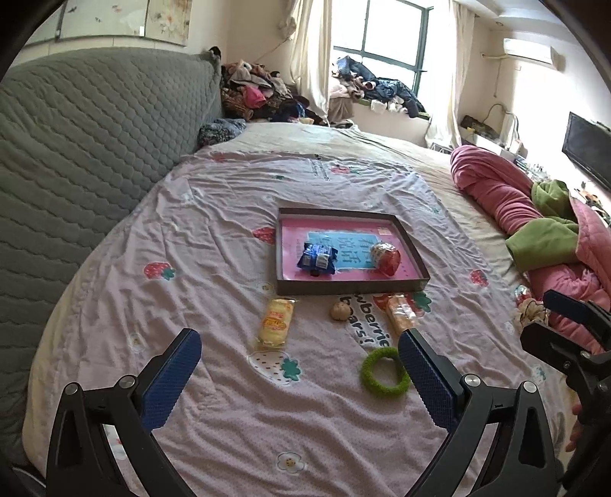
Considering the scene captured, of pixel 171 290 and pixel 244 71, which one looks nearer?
pixel 171 290

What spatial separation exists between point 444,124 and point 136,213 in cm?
314.5

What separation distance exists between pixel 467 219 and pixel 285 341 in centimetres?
78.4

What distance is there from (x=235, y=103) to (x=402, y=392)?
1.872m

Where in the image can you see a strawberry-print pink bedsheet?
(214, 245)

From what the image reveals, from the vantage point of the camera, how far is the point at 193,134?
98.6 centimetres

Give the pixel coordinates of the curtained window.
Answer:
[393,42]

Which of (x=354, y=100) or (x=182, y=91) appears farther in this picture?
(x=354, y=100)

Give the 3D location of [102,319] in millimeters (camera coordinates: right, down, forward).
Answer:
(-345, 100, 291)

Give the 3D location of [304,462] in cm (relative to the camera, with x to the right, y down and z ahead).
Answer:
(0.2, 23.7, 20.5)

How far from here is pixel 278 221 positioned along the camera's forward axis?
522mm

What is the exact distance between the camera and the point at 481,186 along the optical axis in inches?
30.14

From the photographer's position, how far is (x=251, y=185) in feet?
2.176

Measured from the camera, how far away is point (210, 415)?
235 millimetres

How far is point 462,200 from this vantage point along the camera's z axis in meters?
0.826

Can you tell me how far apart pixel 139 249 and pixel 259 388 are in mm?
389

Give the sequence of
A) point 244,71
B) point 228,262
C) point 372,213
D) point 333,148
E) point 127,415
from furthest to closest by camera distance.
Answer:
point 244,71 → point 333,148 → point 372,213 → point 228,262 → point 127,415

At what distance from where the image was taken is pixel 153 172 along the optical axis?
709 mm

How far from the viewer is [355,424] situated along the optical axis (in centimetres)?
24.6
